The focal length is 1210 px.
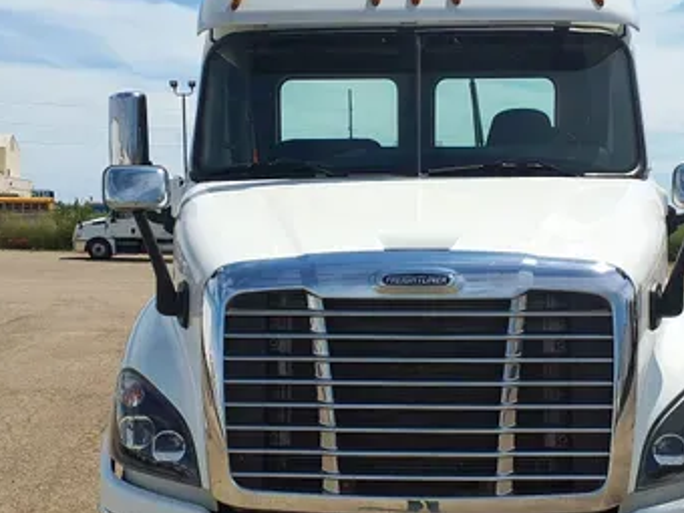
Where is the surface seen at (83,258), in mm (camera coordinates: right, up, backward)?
(-9324, -74, -44239)

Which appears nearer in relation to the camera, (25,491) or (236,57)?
(236,57)

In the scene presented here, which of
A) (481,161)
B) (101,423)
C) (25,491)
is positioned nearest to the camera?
(481,161)

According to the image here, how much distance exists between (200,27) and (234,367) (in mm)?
2249

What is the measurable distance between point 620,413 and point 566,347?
0.26 meters

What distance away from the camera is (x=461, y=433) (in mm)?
3622

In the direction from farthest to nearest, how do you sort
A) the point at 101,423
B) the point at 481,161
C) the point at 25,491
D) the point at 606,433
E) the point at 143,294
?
the point at 143,294 > the point at 101,423 > the point at 25,491 > the point at 481,161 > the point at 606,433

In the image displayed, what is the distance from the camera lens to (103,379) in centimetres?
1182

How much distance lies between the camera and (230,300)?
3.63 metres

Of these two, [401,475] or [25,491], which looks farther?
[25,491]

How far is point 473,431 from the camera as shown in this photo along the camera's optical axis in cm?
361

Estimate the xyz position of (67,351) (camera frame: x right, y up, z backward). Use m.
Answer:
(-3.15, -1.09, -14.07)

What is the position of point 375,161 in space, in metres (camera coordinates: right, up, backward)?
(0.14, 0.39, -4.96)

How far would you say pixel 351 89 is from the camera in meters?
5.20

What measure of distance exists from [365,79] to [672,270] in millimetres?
1672

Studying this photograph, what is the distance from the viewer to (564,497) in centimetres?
358

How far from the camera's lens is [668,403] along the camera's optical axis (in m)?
3.70

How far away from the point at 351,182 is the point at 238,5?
3.57ft

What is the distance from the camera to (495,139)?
4.96m

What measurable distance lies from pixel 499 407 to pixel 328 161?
5.55 ft

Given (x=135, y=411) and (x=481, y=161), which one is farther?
(x=481, y=161)

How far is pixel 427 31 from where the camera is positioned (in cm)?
522

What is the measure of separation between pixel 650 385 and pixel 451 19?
2100 millimetres
